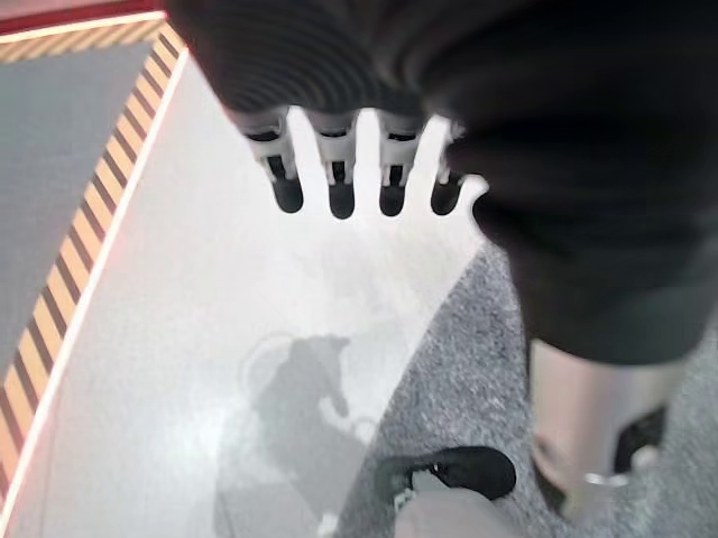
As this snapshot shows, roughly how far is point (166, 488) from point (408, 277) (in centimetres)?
51.1

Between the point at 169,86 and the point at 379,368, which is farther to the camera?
the point at 169,86

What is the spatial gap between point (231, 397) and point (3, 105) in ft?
2.972

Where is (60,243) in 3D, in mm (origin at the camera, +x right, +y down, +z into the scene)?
(-593, -88, 686)

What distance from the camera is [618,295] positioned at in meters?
0.075

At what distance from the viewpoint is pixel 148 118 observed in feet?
2.584

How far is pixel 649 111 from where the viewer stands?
53 mm

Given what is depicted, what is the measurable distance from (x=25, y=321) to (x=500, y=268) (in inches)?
33.96

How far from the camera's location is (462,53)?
0.185ft

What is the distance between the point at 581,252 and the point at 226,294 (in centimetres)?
64.5

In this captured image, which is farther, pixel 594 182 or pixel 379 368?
pixel 379 368

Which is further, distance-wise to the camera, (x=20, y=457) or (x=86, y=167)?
(x=86, y=167)

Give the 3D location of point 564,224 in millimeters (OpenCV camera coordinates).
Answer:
(39, -12, 68)

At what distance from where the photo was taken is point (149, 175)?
2.434ft

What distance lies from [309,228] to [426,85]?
63.4cm

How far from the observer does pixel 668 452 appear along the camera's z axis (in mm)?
517

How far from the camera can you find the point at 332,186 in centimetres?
15.5

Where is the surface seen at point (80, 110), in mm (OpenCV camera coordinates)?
(-645, -406, 797)

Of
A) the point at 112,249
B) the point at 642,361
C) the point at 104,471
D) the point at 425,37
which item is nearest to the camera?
the point at 425,37

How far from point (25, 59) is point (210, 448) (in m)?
1.068

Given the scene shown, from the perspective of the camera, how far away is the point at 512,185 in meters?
0.068

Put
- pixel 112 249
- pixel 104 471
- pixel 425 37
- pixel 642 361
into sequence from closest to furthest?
1. pixel 425 37
2. pixel 642 361
3. pixel 104 471
4. pixel 112 249

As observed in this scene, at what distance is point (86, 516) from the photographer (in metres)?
0.530
